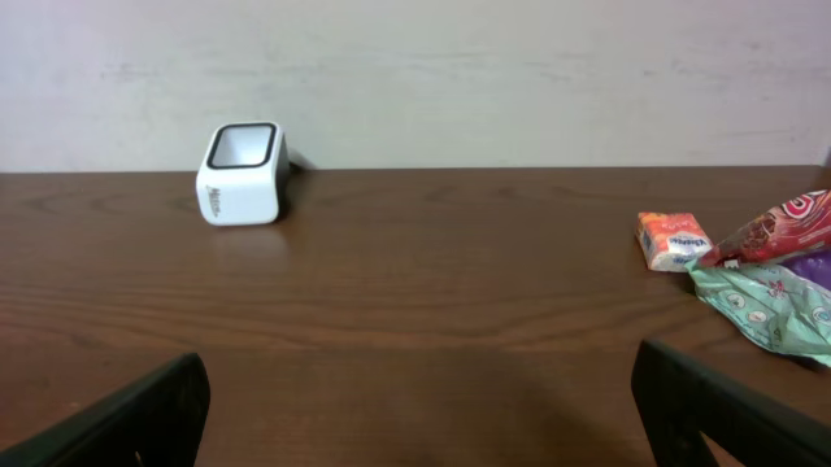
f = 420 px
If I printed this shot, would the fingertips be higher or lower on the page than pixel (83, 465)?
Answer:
higher
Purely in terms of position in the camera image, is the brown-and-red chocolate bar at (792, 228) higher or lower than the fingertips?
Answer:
higher
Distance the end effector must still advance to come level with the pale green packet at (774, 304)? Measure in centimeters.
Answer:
19.1 cm
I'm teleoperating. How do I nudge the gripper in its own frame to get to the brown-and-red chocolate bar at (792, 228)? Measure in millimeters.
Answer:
right 288 mm, down 58 mm, forward 219 mm
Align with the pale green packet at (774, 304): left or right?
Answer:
right
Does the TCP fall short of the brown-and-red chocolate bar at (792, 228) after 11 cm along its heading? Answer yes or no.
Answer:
yes
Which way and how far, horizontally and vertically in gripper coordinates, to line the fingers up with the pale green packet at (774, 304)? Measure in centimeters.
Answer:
right 26.9 cm, down 10.7 cm
